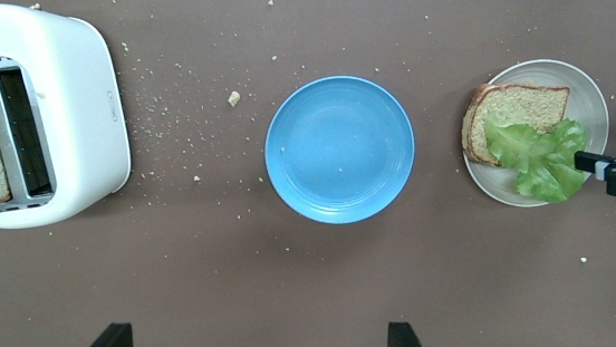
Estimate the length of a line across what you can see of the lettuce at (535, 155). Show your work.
True size ~ 8.6 cm
Opposite edges: (534, 196), (536, 130)
Size in the image = sqrt((536 - 534)**2 + (196 - 130)**2) = 66 px
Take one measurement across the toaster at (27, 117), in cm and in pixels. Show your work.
True size ~ 21.5 cm
Opposite edges: (5, 5), (49, 224)
Size in the image = sqrt((49 - 5)**2 + (224 - 5)**2) = 223 px
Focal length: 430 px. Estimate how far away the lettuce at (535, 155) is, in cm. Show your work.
Distance = focal length * true size / size in the image = 430 * 8.6 / 66 = 56.0 cm
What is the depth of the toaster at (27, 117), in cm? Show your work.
Distance = focal length * true size / size in the image = 430 * 21.5 / 223 = 41.5 cm
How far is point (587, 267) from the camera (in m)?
0.638
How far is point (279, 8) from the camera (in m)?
0.556
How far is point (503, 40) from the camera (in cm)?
57.0
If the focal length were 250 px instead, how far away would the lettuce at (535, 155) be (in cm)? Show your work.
Distance = focal length * true size / size in the image = 250 * 8.6 / 66 = 32.6 cm
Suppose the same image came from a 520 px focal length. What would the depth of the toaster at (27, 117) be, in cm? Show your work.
Distance = focal length * true size / size in the image = 520 * 21.5 / 223 = 50.1 cm
